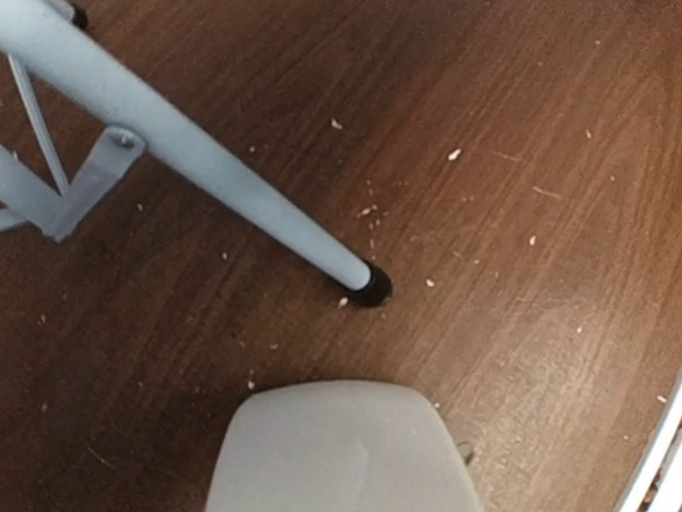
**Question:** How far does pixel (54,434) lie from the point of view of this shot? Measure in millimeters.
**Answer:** 218 mm

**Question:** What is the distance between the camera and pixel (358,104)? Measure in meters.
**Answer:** 0.277 m

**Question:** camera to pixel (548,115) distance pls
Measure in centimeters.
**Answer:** 28.0 cm

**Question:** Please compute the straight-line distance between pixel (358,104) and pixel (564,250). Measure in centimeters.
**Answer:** 14.4 cm

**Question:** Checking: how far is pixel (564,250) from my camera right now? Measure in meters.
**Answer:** 0.254 m

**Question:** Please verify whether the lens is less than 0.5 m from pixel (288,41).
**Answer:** Yes

